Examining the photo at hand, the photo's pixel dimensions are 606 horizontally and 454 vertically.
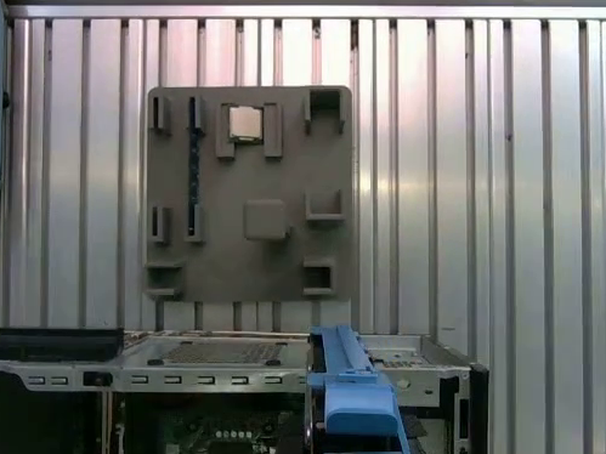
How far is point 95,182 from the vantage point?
1.657ft

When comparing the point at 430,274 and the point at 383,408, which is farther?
the point at 430,274

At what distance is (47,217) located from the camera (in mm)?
504

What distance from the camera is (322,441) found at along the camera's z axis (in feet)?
0.408

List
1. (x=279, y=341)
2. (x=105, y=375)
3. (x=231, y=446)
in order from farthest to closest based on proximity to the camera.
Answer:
(x=231, y=446), (x=279, y=341), (x=105, y=375)

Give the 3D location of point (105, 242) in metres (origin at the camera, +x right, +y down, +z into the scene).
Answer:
(-0.203, 0.016, 0.500)

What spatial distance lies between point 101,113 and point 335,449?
0.479m

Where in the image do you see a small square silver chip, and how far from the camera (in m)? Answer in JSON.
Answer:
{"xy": [244, 123], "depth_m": 0.488}

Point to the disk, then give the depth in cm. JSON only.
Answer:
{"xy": [358, 436], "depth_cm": 12.2}

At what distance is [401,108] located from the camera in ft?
1.656

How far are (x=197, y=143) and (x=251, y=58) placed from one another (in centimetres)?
10.8

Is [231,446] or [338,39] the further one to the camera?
[338,39]

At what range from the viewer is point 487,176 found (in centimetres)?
49.8

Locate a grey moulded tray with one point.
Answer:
[249,193]

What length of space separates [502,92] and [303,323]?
318mm

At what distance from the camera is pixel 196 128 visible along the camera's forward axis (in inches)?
18.81

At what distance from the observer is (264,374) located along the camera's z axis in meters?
0.313

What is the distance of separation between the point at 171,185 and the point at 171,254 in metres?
0.070

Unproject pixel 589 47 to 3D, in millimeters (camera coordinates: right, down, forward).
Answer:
(301, -188, 504)

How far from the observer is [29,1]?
525mm
